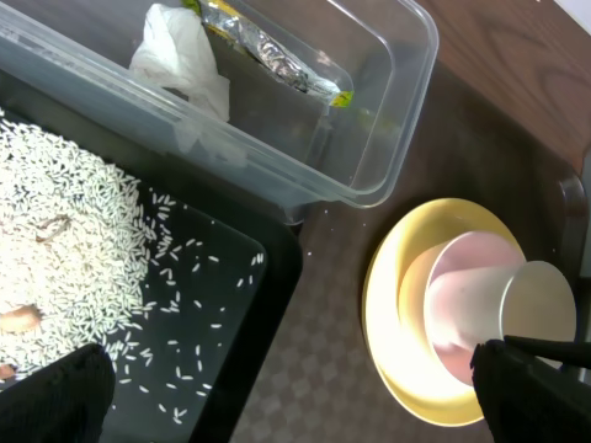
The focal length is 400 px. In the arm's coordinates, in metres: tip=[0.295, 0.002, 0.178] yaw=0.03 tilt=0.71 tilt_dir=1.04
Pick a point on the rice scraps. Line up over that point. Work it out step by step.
Rice scraps: pixel (17, 222)
Spot straight below the gripper: (172, 306)
Offset right in the picture ≈ -0.091 m
Offset up in the picture ≈ 0.050 m
Picture right, in the arm's axes = (cos(yaw), sin(yaw)) = (cos(0.03), sin(0.03)) = (1.000, 0.030)
Picture up, in the arm's axes = (-sin(yaw), cos(yaw)) = (-0.030, 1.000)
Move = offset right × picture right + offset up × picture up = -0.091 × (1.000, 0.030) + 0.050 × (-0.030, 1.000) = (-0.092, 0.047) m
New position = tip + move = (0.295, 0.002) + (-0.092, 0.047) = (0.203, 0.049) m
Length of the move = √((-0.092)² + 0.047²) = 0.103 m
Lined up already (within 0.02 m)? 0.103 ≥ 0.02, so no
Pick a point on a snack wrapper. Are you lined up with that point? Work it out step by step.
Snack wrapper: pixel (275, 55)
Spot straight below the gripper: (172, 306)
Offset right in the picture ≈ 0.050 m
Offset up in the picture ≈ 0.162 m
Picture right, in the arm's axes = (cos(yaw), sin(yaw)) = (cos(0.03), sin(0.03)) = (1.000, 0.030)
Picture up, in the arm's axes = (-sin(yaw), cos(yaw)) = (-0.030, 1.000)
Move = offset right × picture right + offset up × picture up = 0.050 × (1.000, 0.030) + 0.162 × (-0.030, 1.000) = (0.045, 0.164) m
New position = tip + move = (0.295, 0.002) + (0.045, 0.164) = (0.340, 0.166) m
Length of the move = √(0.045² + 0.164²) = 0.170 m
Lined up (within 0.02 m)? 0.170 ≥ 0.02, so no
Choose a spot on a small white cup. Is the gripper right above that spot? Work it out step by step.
Small white cup: pixel (473, 313)
Spot straight below the gripper: (172, 306)
Offset right in the picture ≈ 0.192 m
Offset up in the picture ≈ -0.005 m
Picture right, in the arm's axes = (cos(yaw), sin(yaw)) = (cos(0.03), sin(0.03)) = (1.000, 0.030)
Picture up, in the arm's axes = (-sin(yaw), cos(yaw)) = (-0.030, 1.000)
Move = offset right × picture right + offset up × picture up = 0.192 × (1.000, 0.030) + (-0.005) × (-0.030, 1.000) = (0.192, 0.001) m
New position = tip + move = (0.295, 0.002) + (0.192, 0.001) = (0.487, 0.003) m
Length of the move = √(0.192² + 0.001²) = 0.192 m
Lined up (within 0.02 m)? 0.192 ≥ 0.02, so no
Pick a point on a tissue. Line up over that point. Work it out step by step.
Tissue: pixel (181, 62)
Spot straight below the gripper: (172, 306)
Offset right in the picture ≈ -0.006 m (measured in the arm's xy plane; from this camera angle, the point appears right of the landing spot)
Offset up in the picture ≈ 0.153 m
Picture right, in the arm's axes = (cos(yaw), sin(yaw)) = (cos(0.03), sin(0.03)) = (1.000, 0.030)
Picture up, in the arm's axes = (-sin(yaw), cos(yaw)) = (-0.030, 1.000)
Move = offset right × picture right + offset up × picture up = -0.006 × (1.000, 0.030) + 0.153 × (-0.030, 1.000) = (-0.011, 0.153) m
New position = tip + move = (0.295, 0.002) + (-0.011, 0.153) = (0.284, 0.155) m
Length of the move = √((-0.011)² + 0.153²) = 0.153 m
Lined up already (within 0.02 m)? 0.153 ≥ 0.02, so no
